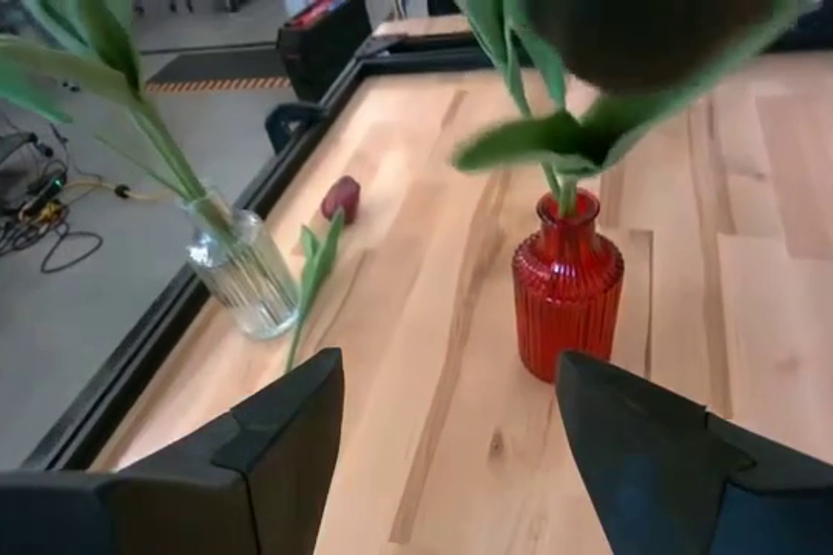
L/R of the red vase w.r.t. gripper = right
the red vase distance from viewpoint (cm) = 25.4
